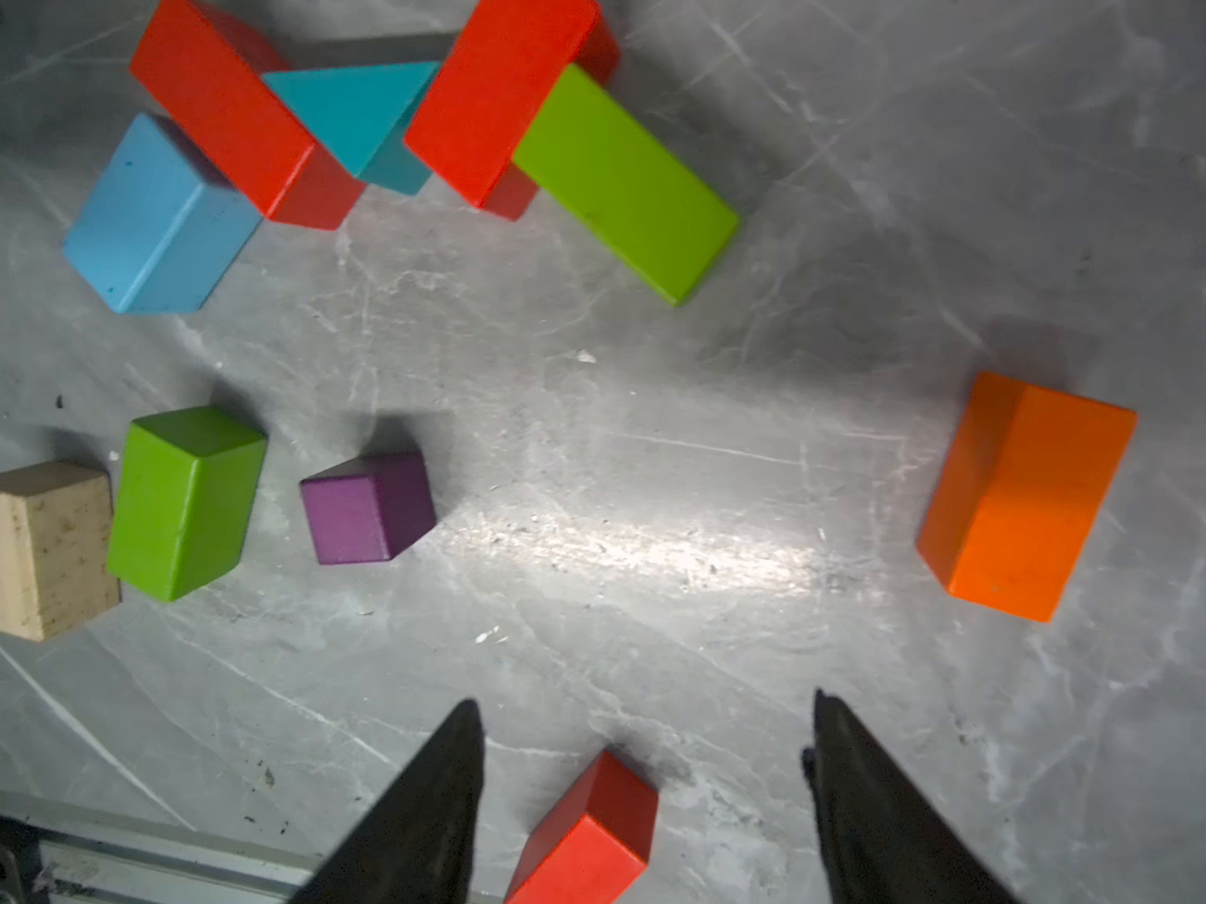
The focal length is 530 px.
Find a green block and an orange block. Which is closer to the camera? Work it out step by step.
Green block: pixel (193, 457), depth ~ 18.8 cm
Orange block: pixel (1038, 447), depth ~ 14.2 cm
Depths: 14.2 < 18.8
Closer: orange block
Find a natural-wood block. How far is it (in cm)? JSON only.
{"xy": [41, 509], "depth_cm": 21.0}
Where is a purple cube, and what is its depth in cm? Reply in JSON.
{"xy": [366, 500], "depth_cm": 18.0}
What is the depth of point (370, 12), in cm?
17.7
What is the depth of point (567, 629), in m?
0.211
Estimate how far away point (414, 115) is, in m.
0.155
